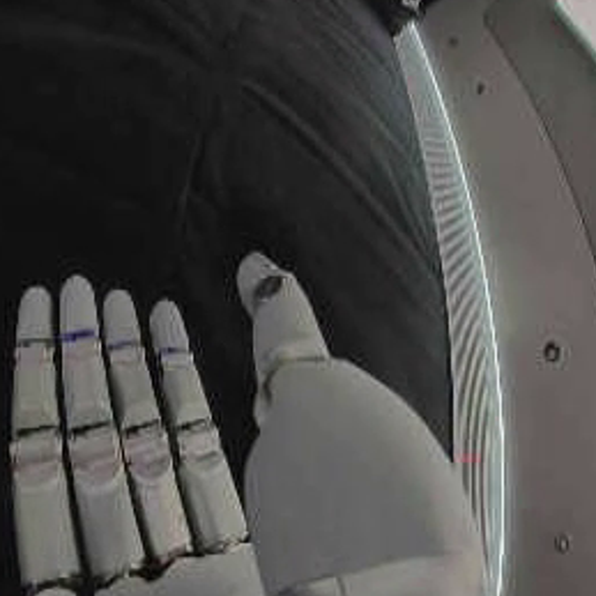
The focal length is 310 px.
<question>Of point 63,180 and point 401,51, which one is farther from the camera?</question>
<answer>Point 401,51</answer>
<question>If I'm looking through this camera, how far away is point 37,256? No need to be exact.</question>
<answer>16 in</answer>
<question>What's the z-distance of point 298,247 from the camera? No need to be exact.</question>
<answer>34 in</answer>
<question>Give me the depth of point 83,125. No need to be exact.</question>
<answer>21 in</answer>
<question>Please report the distance between the lens and point 180,40. No need to be exact.</question>
<answer>31 in</answer>
<question>Next, the distance between point 180,40 and point 83,125. No need to be exact.</question>
<answer>16 in</answer>
<question>What's the distance to point 288,102 from the camera position? No need to be exact.</question>
<answer>41 in</answer>
<question>I want to know how far point 298,247 is from point 288,102. No need to be exact.</question>
<answer>19 in</answer>
